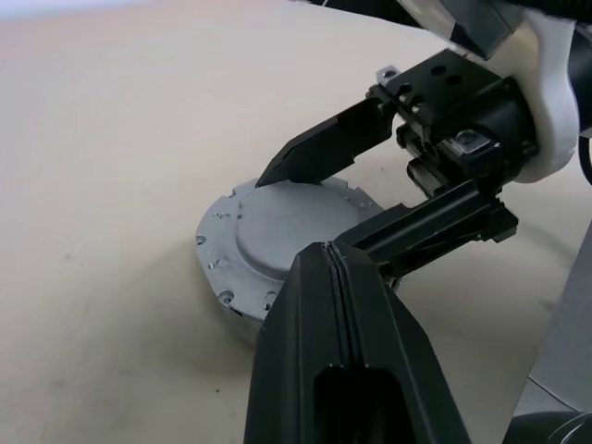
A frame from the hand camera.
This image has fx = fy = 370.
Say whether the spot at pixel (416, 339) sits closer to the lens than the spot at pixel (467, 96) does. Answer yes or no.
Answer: Yes.
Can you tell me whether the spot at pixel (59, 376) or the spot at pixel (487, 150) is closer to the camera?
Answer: spot at pixel (487, 150)
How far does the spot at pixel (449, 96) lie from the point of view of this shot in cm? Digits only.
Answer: 12.5
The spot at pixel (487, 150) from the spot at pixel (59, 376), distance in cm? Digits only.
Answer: 18.6
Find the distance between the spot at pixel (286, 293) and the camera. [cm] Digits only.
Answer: 7.3
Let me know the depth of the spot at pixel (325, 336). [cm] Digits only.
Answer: 6.0
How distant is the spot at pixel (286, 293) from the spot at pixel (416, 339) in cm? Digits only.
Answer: 2.6
